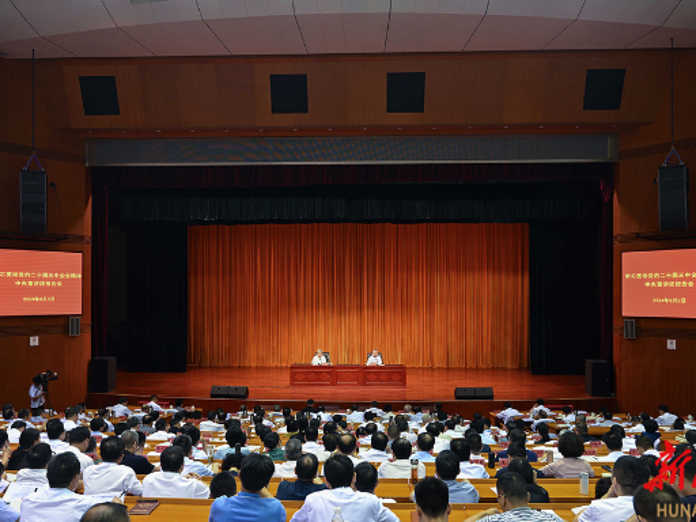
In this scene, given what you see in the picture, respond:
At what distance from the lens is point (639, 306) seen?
1101 centimetres

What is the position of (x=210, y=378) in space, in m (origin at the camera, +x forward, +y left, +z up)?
(14.33, 3.09, -2.63)

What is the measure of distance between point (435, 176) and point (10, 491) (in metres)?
9.64

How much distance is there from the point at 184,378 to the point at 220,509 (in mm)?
11694

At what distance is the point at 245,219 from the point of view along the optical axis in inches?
534

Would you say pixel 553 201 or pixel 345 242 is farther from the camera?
pixel 345 242

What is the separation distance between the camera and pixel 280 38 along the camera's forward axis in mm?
9846

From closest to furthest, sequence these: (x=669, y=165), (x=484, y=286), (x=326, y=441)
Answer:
(x=326, y=441), (x=669, y=165), (x=484, y=286)

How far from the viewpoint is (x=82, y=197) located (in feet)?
39.4

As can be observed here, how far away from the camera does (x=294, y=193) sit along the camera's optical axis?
44.0ft

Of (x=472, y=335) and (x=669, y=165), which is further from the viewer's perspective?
(x=472, y=335)

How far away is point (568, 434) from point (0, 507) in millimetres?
3805

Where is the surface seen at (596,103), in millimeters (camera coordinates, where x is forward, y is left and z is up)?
(10897, -4251, 2690)

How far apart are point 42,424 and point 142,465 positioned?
3464 mm

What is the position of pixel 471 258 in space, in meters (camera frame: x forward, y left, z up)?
(16.56, -3.20, 0.05)

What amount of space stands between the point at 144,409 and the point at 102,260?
4.58m

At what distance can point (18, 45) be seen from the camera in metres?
10.4

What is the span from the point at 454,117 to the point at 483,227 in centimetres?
586

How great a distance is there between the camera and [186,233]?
16.3m

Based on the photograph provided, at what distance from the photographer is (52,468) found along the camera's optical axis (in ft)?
10.9

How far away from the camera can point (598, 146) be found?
11628 mm

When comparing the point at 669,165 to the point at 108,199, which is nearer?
the point at 669,165

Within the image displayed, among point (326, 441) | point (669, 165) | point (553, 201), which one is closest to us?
point (326, 441)
